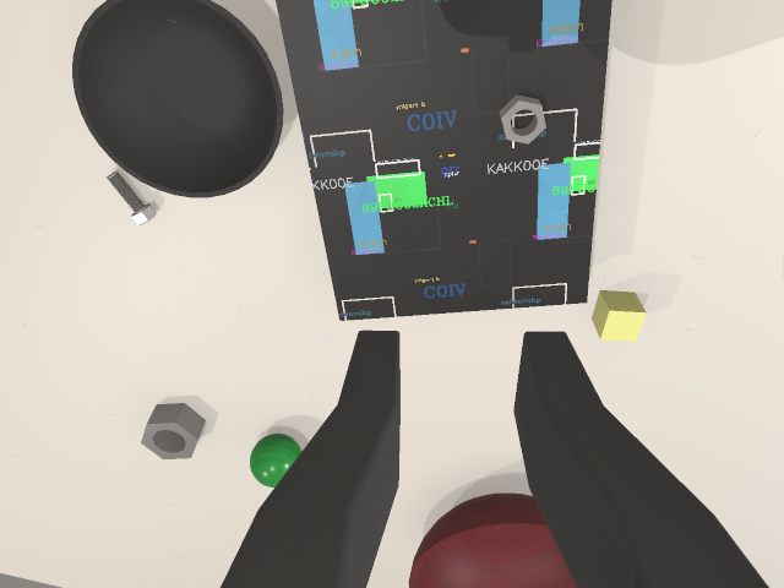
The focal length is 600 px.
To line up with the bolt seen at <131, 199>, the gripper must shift left.
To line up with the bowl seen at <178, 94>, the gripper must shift left.
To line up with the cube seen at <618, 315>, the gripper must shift right.
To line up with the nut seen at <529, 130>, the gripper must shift right.
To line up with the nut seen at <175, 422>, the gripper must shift left.
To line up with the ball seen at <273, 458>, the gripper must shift left.
